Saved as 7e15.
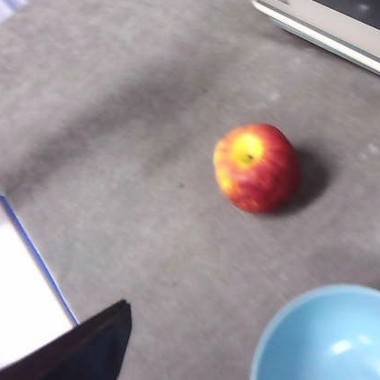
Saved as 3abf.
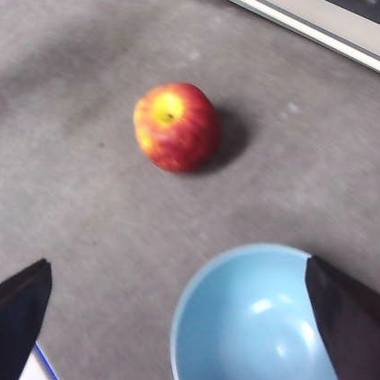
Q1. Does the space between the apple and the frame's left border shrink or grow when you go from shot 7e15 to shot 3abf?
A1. shrink

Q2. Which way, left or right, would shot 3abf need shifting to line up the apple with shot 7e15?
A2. right

